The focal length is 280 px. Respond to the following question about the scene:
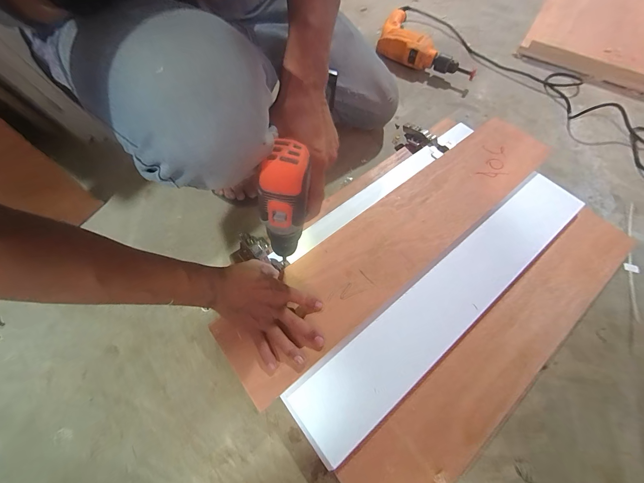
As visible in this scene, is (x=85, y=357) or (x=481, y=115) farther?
(x=481, y=115)

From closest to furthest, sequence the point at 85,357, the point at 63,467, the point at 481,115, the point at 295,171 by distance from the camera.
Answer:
the point at 295,171 < the point at 63,467 < the point at 85,357 < the point at 481,115

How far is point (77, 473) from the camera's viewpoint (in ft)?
1.20

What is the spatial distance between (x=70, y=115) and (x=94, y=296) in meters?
0.55

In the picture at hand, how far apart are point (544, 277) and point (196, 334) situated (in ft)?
1.94

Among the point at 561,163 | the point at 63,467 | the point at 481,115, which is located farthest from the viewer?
the point at 481,115

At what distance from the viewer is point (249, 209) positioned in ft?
1.81

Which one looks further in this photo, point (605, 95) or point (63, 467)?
point (605, 95)

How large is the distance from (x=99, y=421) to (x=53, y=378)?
0.351 ft

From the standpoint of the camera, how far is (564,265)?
0.48 metres

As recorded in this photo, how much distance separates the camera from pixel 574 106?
71.6 cm

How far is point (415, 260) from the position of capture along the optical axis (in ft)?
1.45

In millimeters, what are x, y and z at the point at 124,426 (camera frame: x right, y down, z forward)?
(-275, 258, 390)

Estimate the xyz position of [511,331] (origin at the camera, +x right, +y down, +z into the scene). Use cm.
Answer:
(29.0, 13.7, 42.8)

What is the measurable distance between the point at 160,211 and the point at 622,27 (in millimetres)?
1398

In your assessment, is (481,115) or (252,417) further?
(481,115)

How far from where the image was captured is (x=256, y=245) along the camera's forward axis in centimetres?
47.2

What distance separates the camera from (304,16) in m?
0.27

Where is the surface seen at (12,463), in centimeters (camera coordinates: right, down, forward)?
(-40.9, 29.4, 37.0)

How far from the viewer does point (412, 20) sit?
0.92 metres

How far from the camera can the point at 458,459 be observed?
357mm

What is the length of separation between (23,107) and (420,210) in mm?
820

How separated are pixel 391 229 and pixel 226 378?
35.3 centimetres
